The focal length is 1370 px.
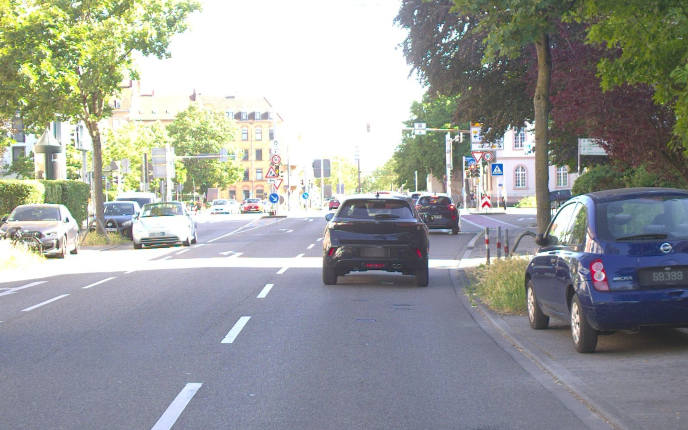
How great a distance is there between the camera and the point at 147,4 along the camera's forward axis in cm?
4691

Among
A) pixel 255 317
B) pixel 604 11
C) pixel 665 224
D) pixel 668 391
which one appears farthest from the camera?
pixel 604 11

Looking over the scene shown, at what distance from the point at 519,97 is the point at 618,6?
30936 millimetres

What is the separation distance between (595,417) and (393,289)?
41.1 feet

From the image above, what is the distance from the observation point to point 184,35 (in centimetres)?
4597

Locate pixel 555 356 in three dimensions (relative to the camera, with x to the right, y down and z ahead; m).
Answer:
(2.02, 1.34, 13.10)

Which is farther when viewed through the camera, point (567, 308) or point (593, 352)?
point (567, 308)

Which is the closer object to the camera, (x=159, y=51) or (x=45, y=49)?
(x=45, y=49)

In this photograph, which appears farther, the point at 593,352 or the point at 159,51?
the point at 159,51

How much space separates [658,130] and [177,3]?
82.2 ft

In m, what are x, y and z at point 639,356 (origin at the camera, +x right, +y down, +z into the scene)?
(2.75, 1.31, 12.75)

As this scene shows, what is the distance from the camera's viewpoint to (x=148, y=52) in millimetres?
46170

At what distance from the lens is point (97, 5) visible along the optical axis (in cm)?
4538

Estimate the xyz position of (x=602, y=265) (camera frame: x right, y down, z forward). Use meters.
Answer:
(2.37, 0.46, 12.62)

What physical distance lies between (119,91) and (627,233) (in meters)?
33.3

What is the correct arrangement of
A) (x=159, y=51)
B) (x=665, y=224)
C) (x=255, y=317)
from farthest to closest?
(x=159, y=51)
(x=255, y=317)
(x=665, y=224)

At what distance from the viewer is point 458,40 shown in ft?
163

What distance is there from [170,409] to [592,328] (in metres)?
4.67

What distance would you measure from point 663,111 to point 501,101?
85.4 feet

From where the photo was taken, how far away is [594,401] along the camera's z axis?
403 inches

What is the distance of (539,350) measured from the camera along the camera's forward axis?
13.6 metres

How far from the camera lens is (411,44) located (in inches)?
2114

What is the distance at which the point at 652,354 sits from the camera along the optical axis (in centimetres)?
1297
